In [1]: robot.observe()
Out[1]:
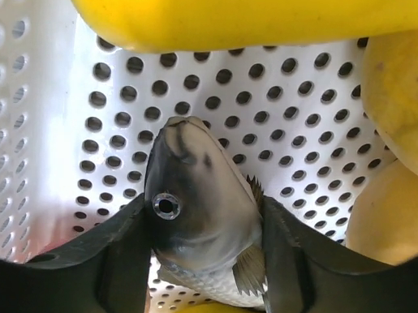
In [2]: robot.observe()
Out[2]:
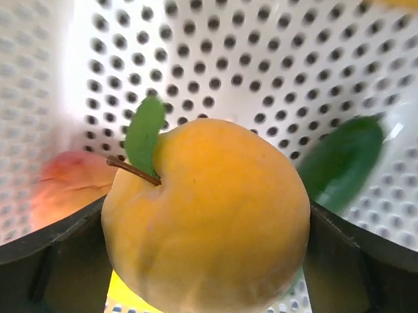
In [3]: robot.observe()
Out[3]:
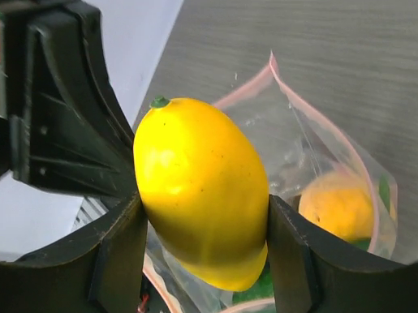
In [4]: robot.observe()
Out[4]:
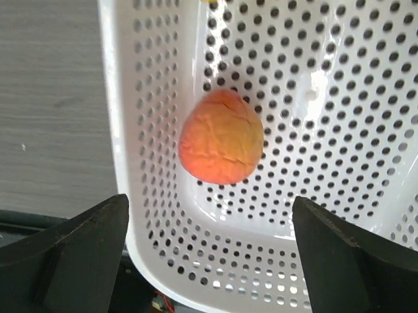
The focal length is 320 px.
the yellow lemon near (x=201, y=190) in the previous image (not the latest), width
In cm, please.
To fit around the yellow lemon near (x=201, y=190) in the previous image (not the latest), the fingers should spread 5.1 cm.
